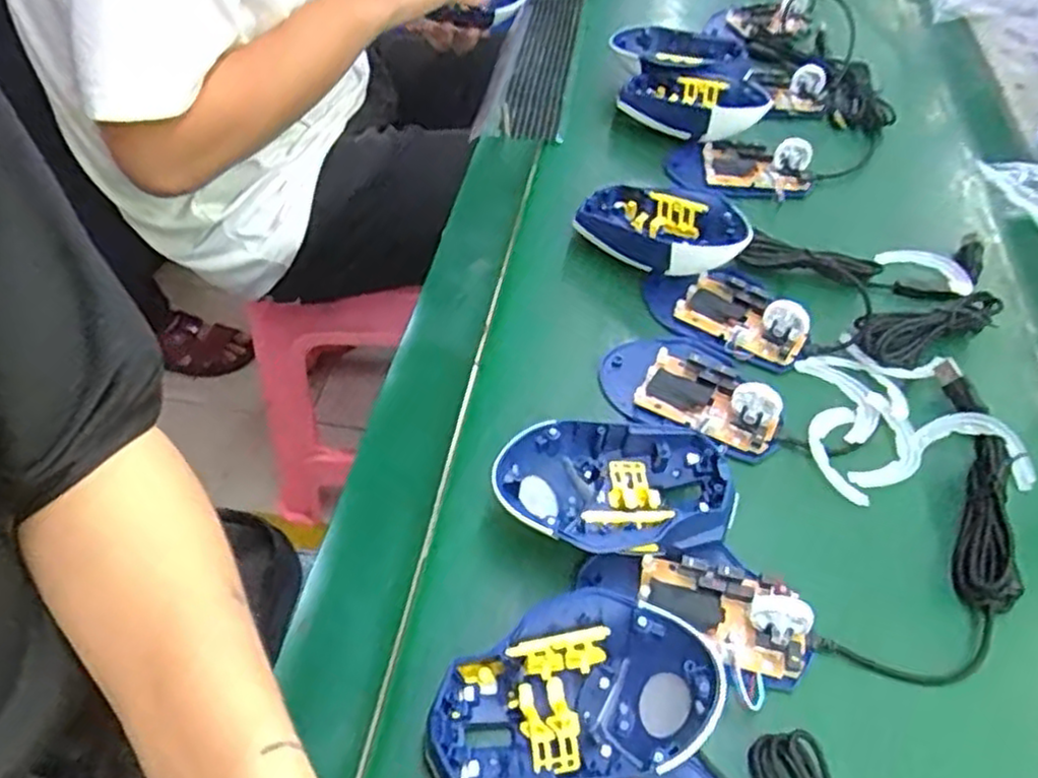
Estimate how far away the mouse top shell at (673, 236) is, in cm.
50.6
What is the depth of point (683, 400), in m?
0.423
